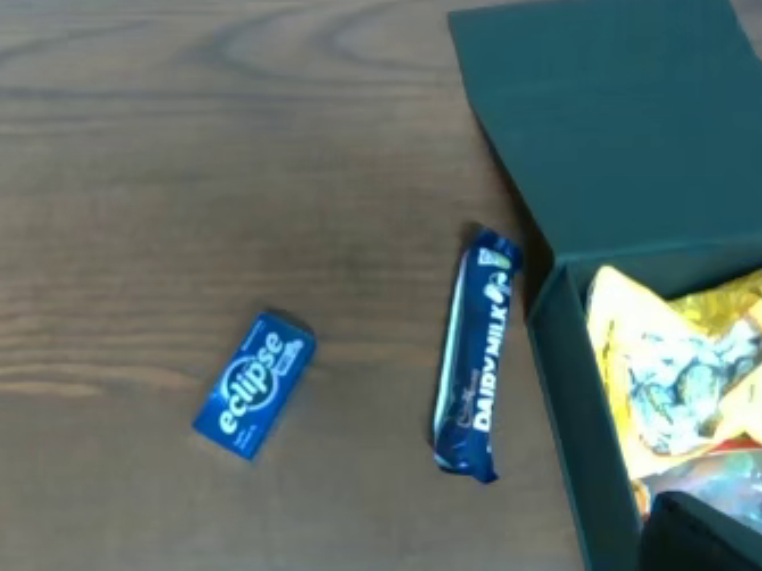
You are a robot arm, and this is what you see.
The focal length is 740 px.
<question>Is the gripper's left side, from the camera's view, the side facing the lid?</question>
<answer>no</answer>
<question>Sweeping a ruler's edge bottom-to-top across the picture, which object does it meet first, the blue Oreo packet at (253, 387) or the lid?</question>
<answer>the blue Oreo packet</answer>
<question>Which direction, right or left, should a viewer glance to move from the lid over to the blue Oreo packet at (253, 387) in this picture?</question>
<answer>left</answer>
